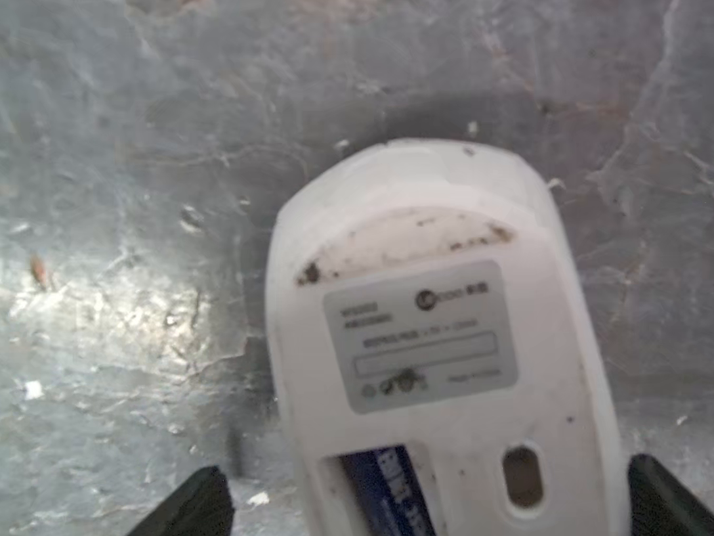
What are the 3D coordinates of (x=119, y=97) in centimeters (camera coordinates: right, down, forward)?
(-4.2, -2.9, 8.5)

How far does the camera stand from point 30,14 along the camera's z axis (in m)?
0.081

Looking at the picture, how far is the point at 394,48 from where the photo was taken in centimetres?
8.1

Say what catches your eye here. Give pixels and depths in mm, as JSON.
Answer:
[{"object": "upturned mouse", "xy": [432, 312], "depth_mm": 69}]

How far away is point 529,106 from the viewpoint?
8.4 centimetres

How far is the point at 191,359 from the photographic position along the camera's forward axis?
10.1cm

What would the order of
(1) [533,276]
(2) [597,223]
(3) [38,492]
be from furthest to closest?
1. (3) [38,492]
2. (2) [597,223]
3. (1) [533,276]

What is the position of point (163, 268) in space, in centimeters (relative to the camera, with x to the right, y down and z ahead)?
(-3.8, 0.0, 9.5)

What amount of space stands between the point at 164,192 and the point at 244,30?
32 millimetres

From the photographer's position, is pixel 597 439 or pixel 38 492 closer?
pixel 597 439

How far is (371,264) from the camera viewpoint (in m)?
0.069

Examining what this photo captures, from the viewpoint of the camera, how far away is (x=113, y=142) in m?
0.087

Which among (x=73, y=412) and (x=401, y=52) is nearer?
(x=401, y=52)

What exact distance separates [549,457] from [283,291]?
0.051 metres

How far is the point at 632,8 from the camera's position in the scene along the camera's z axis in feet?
0.254

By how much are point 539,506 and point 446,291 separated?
3.9 centimetres

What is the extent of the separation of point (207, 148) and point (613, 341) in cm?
9.9

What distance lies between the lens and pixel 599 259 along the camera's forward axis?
0.094 metres
